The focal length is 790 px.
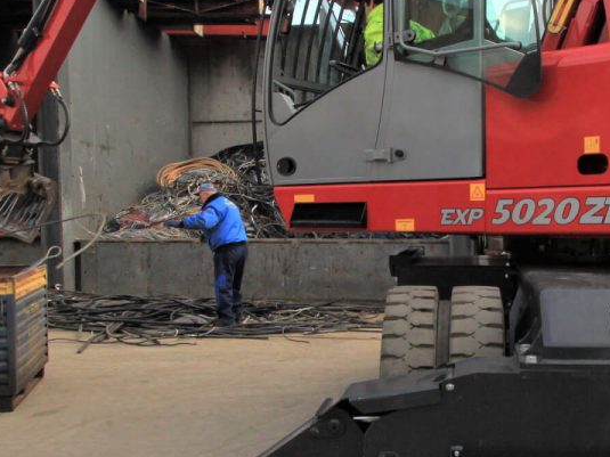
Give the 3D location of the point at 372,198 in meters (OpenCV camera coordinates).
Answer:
(0.38, -0.16, 4.28)

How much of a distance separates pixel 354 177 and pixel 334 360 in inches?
135

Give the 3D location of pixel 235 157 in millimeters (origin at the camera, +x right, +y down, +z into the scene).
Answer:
(-1210, -1271, 14840)

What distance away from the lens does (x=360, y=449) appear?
3.09m

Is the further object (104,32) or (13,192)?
(104,32)

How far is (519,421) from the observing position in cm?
288

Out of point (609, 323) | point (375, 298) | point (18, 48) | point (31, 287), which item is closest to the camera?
point (609, 323)

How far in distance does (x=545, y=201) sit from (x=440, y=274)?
2.76 ft

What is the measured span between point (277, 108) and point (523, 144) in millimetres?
1602

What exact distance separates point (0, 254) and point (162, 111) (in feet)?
12.4

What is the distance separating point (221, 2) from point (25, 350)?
8873 mm

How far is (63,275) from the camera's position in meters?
11.9

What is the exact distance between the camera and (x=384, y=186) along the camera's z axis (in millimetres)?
4237

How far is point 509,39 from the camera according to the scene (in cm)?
406

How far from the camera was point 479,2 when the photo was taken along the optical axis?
3.95 metres

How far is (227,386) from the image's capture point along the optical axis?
6522 millimetres

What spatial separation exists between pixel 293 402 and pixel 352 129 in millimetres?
2404

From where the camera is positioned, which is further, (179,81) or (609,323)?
(179,81)

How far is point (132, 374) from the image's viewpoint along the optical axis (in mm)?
7132

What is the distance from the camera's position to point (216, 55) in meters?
15.5

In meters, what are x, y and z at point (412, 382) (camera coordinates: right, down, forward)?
(0.44, 0.62, 3.12)

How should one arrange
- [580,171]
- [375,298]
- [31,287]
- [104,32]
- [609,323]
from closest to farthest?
[609,323], [580,171], [31,287], [375,298], [104,32]

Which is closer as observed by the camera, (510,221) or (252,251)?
(510,221)
